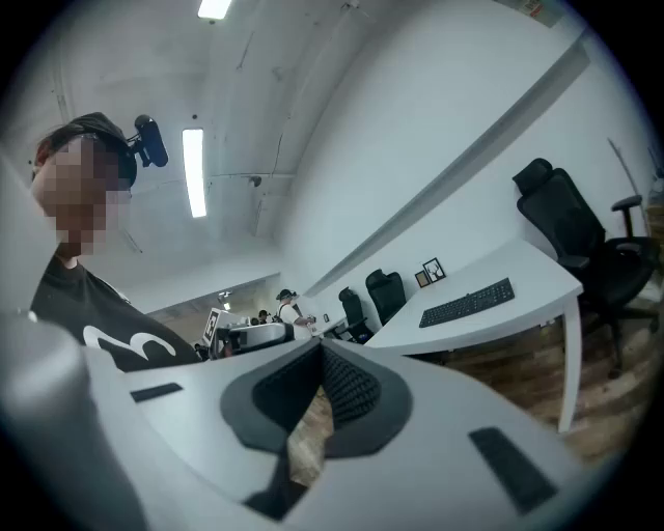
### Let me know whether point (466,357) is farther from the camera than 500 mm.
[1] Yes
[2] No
[1]

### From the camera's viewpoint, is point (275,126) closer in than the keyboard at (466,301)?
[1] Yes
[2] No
[2]

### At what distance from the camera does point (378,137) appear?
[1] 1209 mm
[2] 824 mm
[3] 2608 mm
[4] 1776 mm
[1]

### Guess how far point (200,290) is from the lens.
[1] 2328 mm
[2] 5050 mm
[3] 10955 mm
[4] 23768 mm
[1]

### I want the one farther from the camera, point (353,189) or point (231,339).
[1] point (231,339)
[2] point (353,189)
[2]

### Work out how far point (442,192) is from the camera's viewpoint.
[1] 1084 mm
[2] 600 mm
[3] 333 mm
[1]

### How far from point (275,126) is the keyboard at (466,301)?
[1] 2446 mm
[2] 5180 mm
[1]

